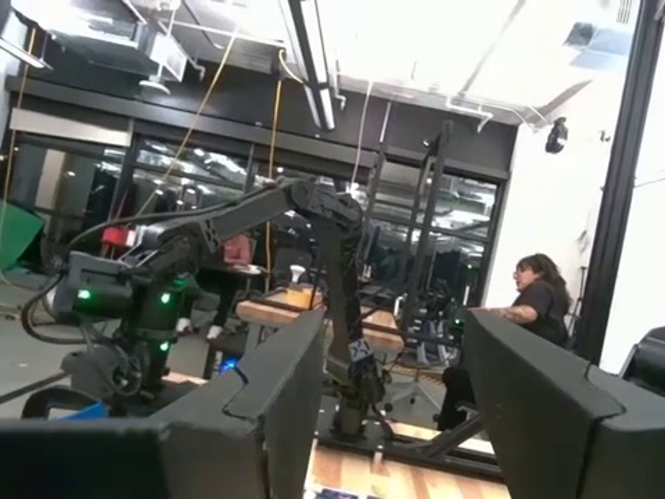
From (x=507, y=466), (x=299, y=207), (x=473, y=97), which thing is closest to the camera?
(x=507, y=466)

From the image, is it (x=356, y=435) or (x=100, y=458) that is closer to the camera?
(x=100, y=458)

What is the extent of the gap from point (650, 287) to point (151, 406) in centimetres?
388.0

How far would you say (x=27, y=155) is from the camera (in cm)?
480.7

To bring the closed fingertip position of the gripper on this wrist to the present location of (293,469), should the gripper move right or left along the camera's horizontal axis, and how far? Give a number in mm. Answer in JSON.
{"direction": "left", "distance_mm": 23}

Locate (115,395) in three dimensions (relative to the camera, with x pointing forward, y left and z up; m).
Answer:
(0.540, 0.255, -0.173)

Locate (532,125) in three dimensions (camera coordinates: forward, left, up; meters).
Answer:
(4.585, -2.100, 1.300)

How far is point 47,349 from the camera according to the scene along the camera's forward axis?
3376 millimetres

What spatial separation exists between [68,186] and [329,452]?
4.97 metres

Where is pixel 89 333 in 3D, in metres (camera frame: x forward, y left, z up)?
(0.530, 0.279, -0.097)

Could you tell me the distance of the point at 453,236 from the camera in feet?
15.90

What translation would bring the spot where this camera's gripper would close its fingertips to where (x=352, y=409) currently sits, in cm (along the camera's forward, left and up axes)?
(64.3, -1.8, -24.9)

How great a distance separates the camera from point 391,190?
4754 mm

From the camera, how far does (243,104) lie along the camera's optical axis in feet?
15.91

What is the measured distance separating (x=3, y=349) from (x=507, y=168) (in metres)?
4.76

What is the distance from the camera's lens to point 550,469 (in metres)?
0.07

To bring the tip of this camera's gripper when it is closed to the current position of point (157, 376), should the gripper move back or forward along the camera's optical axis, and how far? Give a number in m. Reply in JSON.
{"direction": "forward", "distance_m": 0.444}

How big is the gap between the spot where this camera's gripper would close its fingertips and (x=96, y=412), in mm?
624

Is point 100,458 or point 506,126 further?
point 506,126

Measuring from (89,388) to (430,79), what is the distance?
4.43 m

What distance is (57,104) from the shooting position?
4841 mm

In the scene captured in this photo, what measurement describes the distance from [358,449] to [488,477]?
0.23 m

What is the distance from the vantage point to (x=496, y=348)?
0.281 ft

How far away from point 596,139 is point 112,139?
4969 mm

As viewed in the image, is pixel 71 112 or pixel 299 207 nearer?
pixel 299 207

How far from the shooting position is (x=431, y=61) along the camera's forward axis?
408.2cm

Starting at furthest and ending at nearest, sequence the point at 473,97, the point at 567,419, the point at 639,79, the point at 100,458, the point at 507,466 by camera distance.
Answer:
1. the point at 473,97
2. the point at 639,79
3. the point at 507,466
4. the point at 567,419
5. the point at 100,458
